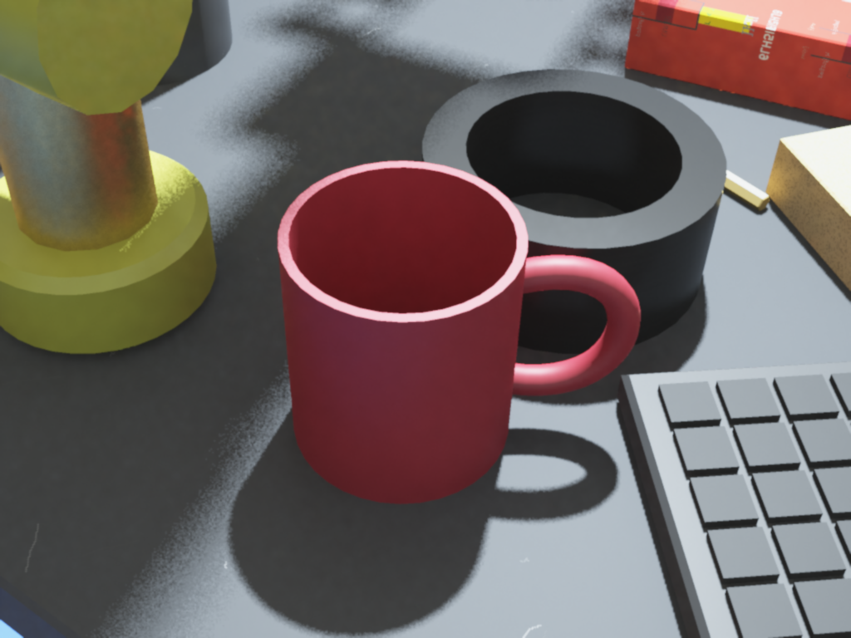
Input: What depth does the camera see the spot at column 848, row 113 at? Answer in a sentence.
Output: The camera sees the spot at column 848, row 113 at a depth of 51.1 cm.
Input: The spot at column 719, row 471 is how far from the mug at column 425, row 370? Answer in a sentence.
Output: A straight line from the mug at column 425, row 370 to the spot at column 719, row 471 would be 9.9 cm long.
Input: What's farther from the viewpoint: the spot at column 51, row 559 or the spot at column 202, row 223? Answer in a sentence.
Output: Of the spot at column 51, row 559 and the spot at column 202, row 223, the one farther from the camera is the spot at column 202, row 223.
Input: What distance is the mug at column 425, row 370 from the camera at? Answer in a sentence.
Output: The estimated depth of the mug at column 425, row 370 from the camera is 31.8 cm.
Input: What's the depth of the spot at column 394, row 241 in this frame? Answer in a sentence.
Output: The spot at column 394, row 241 appears at a camera distance of 37.3 cm.
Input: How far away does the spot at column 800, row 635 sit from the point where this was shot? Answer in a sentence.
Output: The z-distance from the camera to the spot at column 800, row 635 is 30.9 cm.
